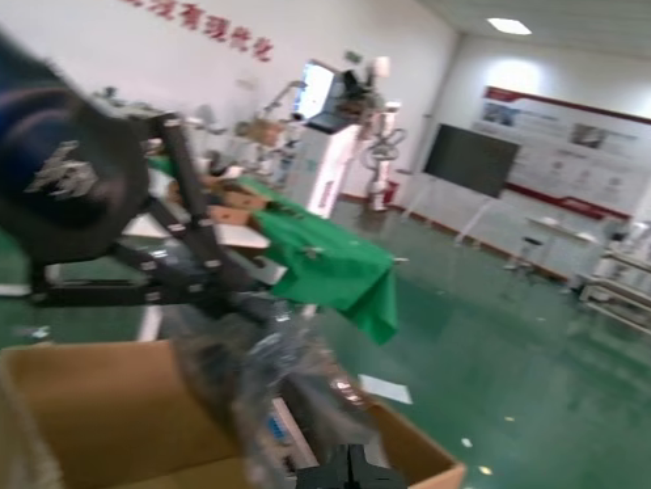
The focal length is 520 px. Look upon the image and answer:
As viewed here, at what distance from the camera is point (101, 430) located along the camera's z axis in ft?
1.505

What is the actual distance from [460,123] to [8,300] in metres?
6.437

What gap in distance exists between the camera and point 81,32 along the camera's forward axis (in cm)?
520.7

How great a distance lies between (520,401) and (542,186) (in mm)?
4339

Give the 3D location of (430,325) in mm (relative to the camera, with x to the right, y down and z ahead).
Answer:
(775, 602, 3789)

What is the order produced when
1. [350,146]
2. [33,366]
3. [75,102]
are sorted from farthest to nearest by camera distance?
[350,146], [33,366], [75,102]

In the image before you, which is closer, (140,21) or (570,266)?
(140,21)

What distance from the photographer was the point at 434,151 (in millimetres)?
7306

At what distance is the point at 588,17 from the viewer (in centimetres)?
605.6

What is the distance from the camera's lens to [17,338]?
1952 mm

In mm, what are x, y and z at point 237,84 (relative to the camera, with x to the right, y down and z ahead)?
(-1078, -1958, 6374)

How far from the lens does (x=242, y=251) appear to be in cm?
182.9

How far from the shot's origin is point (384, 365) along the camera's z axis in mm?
2843

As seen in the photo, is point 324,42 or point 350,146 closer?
point 350,146

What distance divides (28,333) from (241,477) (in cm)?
181.0

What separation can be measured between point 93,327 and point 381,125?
6.846ft

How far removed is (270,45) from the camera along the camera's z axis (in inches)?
253.90

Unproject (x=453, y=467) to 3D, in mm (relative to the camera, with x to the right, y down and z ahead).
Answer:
(110, 190, 429)

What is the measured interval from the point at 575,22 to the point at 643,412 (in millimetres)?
4847

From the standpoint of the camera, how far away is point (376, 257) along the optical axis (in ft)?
6.674

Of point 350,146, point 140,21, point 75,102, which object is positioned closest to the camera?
point 75,102

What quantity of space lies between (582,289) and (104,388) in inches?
256.92

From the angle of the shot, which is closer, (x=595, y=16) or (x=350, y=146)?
(x=350, y=146)
